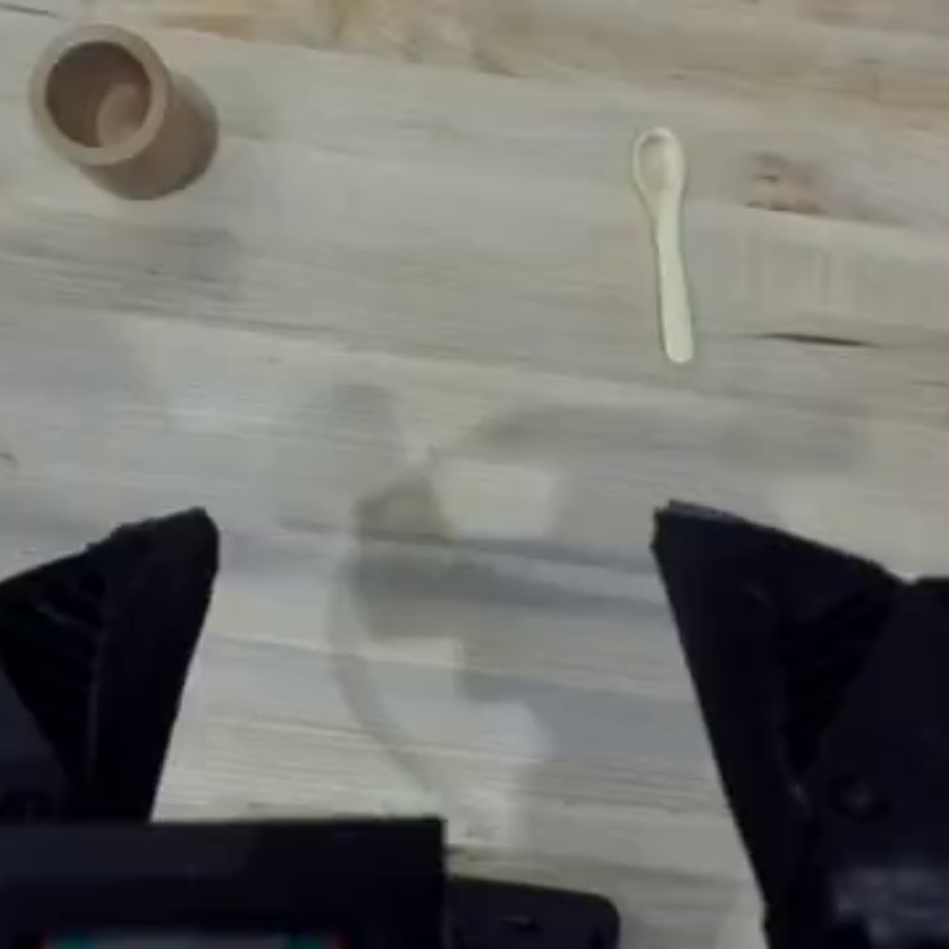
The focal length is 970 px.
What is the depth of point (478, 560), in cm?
46.1
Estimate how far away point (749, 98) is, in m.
0.459
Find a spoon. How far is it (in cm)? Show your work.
Pixel: (665, 238)
Edges: (656, 127), (667, 359)
Apparent span = √((667 − 656)² + (359 − 127)²) = 232 px
Physical span ≈ 11.0 cm
Depth = focal length × physical span ÷ apparent span = 970 × 11.0 ÷ 232 = 46.0 cm
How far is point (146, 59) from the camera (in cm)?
39.7
